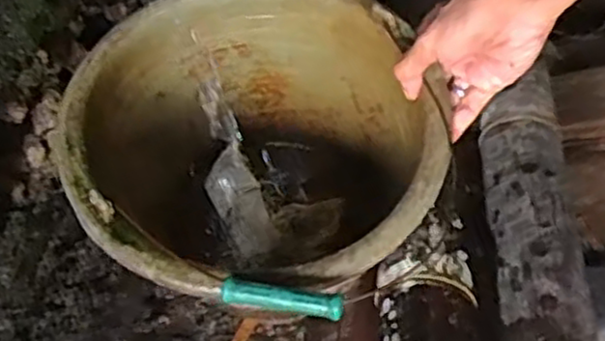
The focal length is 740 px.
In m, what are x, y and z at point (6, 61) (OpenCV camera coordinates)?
(-0.216, -0.080, 0.549)

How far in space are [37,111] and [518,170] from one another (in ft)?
1.38

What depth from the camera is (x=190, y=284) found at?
1.575 feet

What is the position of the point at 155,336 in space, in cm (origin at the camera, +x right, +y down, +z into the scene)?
(-18.9, 21.3, 95.9)

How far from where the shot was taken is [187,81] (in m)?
0.66

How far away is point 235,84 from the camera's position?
69.2cm

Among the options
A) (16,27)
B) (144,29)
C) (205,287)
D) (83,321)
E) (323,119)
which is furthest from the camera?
(83,321)

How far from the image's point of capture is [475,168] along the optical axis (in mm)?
726

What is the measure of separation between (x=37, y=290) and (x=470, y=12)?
0.49 meters

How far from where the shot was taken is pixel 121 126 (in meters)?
0.63

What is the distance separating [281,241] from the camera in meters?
0.67

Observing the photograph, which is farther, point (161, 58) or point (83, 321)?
point (83, 321)

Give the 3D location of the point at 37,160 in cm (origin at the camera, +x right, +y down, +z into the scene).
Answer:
(-23.1, -0.8, 65.4)

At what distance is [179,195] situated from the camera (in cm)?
73.7

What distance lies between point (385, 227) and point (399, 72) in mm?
125

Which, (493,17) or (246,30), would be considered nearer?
(493,17)

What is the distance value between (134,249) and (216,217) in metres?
0.22

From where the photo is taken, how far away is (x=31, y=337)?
0.76 metres

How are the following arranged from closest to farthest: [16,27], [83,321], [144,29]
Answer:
[16,27] → [144,29] → [83,321]

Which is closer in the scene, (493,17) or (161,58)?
(493,17)

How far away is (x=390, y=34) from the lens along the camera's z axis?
1.909 ft

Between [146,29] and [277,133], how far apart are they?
17.9 cm

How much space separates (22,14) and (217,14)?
16.3 cm
